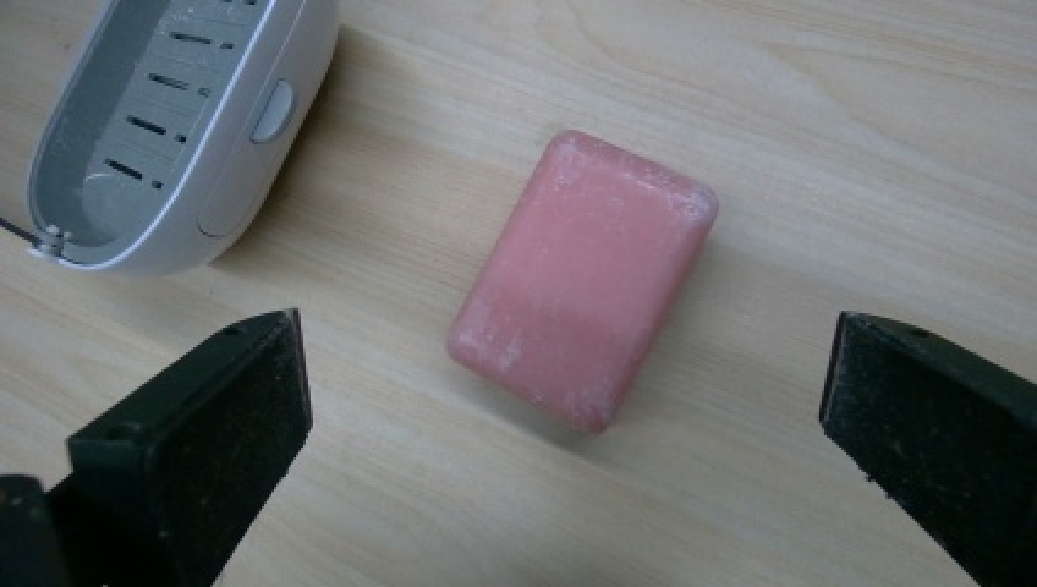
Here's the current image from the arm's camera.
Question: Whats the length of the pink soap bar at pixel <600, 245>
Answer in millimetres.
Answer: 73 mm

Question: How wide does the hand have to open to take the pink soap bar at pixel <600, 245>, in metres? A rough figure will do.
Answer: 0.05 m

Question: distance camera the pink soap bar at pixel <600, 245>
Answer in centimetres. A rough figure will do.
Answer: 15 cm

